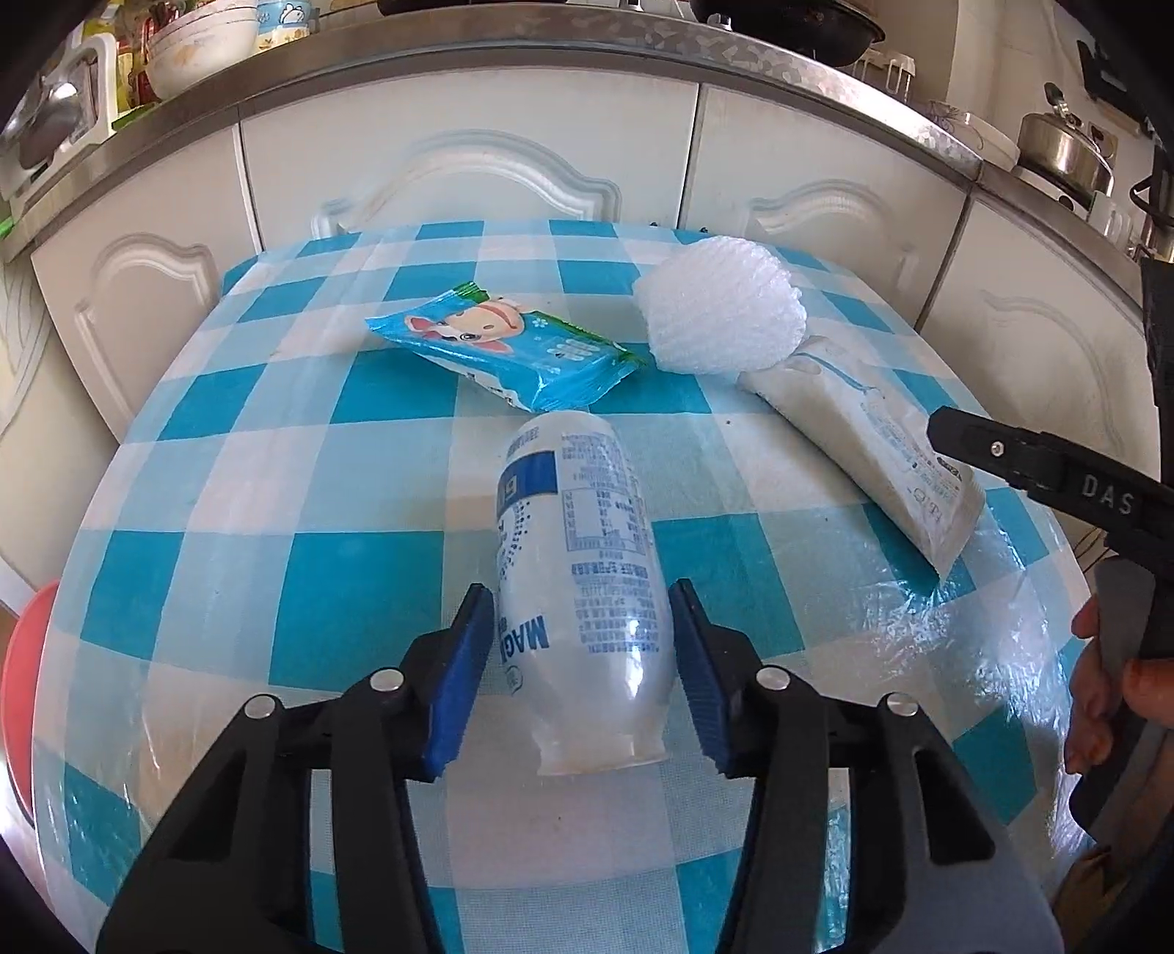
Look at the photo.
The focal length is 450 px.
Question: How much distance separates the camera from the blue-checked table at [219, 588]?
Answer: Around 11.6 centimetres.

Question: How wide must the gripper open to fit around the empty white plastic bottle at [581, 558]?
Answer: My estimate is 3.9 centimetres.

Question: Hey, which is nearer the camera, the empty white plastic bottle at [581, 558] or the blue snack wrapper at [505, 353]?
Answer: I'd say the empty white plastic bottle.

